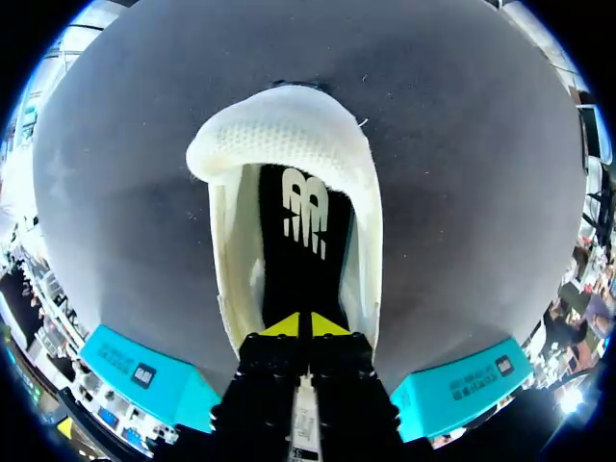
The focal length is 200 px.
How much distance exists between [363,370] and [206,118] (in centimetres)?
19.4

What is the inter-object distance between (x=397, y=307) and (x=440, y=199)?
0.416 feet

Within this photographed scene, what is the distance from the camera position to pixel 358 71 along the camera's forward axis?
116 mm

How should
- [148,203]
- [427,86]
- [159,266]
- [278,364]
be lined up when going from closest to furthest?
[278,364] < [427,86] < [148,203] < [159,266]

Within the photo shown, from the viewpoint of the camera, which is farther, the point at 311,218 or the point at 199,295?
the point at 199,295

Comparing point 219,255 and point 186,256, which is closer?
point 219,255

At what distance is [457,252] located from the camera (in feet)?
0.576

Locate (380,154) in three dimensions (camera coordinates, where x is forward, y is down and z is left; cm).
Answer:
(14.3, -6.4, -5.8)

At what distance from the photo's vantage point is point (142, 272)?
203 mm

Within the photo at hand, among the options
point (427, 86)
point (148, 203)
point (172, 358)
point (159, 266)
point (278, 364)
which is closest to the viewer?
point (278, 364)

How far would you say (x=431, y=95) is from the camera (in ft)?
0.385

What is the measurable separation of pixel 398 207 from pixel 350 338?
0.120 metres

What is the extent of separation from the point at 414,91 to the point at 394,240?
0.134 m

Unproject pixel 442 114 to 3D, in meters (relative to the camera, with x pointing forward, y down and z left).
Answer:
(0.123, -0.105, -0.117)

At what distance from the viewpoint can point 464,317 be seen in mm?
218

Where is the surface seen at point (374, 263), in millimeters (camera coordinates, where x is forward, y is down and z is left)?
(78, 11, -27)

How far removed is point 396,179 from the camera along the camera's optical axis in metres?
0.150

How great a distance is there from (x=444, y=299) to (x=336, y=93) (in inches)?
9.87

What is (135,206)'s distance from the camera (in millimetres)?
165

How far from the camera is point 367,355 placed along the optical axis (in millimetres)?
70

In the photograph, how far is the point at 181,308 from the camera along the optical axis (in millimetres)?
222

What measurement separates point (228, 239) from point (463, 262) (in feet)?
0.771

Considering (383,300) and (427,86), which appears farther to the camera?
(383,300)
